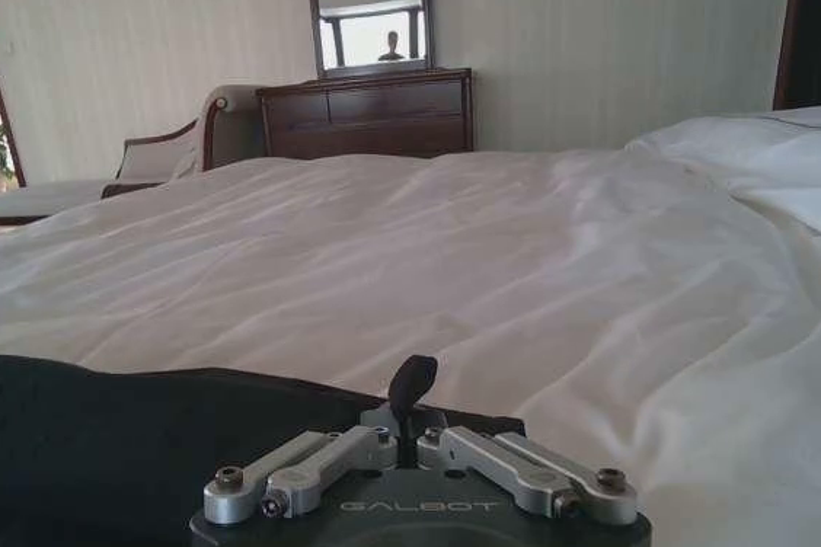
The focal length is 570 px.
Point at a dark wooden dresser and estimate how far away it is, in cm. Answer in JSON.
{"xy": [415, 114], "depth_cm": 296.8}
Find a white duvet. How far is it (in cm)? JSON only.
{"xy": [613, 300], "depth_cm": 45.8}
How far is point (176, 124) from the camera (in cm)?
379.0
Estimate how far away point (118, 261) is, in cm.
68.8
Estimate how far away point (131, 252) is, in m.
0.720
